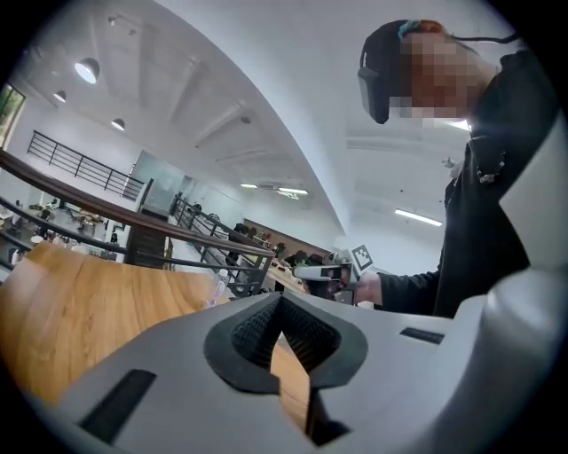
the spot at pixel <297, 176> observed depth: 360 cm
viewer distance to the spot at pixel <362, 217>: 343 cm
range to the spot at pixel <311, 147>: 120 cm
